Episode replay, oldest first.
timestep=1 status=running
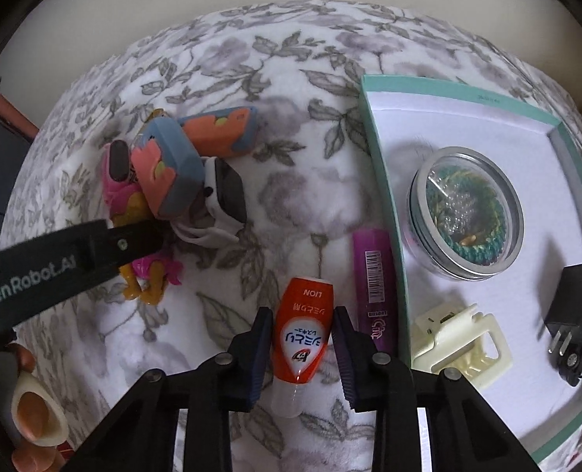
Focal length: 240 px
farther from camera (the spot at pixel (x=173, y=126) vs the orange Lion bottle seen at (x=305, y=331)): the spot at pixel (x=173, y=126)
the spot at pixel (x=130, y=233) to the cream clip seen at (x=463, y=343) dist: 0.169 m
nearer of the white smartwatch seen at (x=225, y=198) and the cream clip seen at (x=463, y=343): the cream clip
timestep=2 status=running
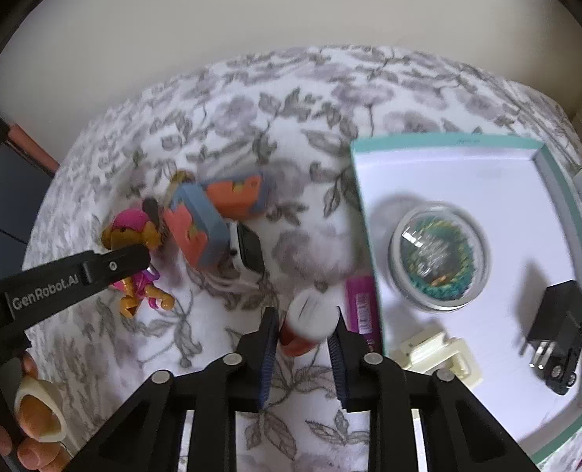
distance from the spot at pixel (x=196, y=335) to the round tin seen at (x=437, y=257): 0.188 m
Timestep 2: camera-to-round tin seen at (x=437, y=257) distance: 0.129 m
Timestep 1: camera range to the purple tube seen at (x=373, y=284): 0.112 m
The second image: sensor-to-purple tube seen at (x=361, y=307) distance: 0.144 m
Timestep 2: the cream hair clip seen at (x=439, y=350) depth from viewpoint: 0.108 m
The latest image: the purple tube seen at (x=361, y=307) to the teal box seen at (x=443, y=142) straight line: 0.153 m
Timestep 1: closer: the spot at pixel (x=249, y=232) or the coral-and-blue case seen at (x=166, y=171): the coral-and-blue case seen at (x=166, y=171)
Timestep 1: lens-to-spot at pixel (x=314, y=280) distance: 0.114 m
